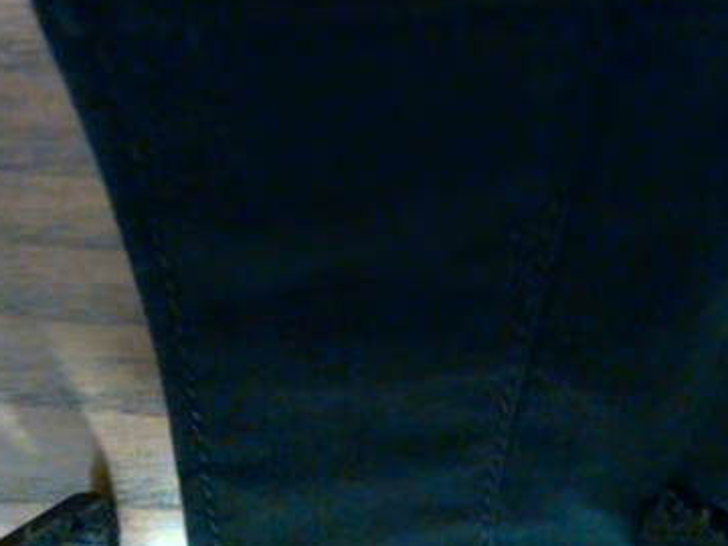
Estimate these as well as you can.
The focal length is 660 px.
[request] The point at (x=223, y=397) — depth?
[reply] About 9.0 centimetres.
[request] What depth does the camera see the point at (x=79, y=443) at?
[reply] About 9.3 centimetres.
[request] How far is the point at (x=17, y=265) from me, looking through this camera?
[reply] About 8.7 centimetres.
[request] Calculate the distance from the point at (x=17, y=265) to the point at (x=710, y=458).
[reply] About 10.1 centimetres.
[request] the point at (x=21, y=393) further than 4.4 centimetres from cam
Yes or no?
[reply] Yes.
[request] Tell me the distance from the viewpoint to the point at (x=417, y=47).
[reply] About 8.2 centimetres.
